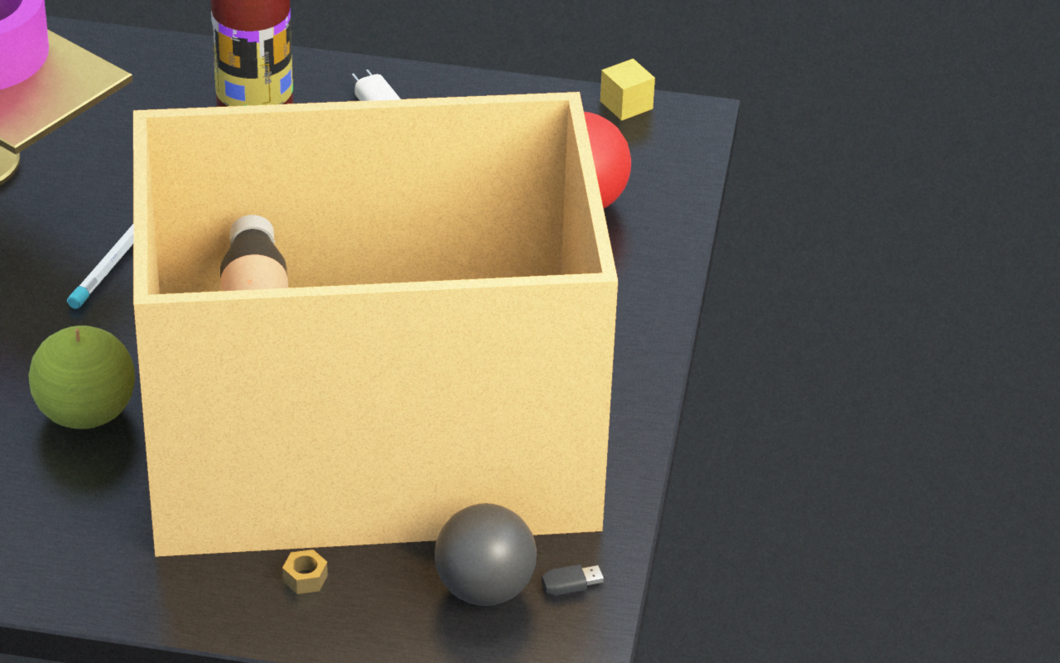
Range to the ball near (485, 554)?
Answer:
1.81 m from the camera.
What is the depth value of pixel (336, 218)?
Answer:
Approximately 1.95 m.
In terms of distance from the camera, does the block near (627, 89) exceed the plug near (570, 579)? Write 1 for yes and 0 for no.
Answer:
1
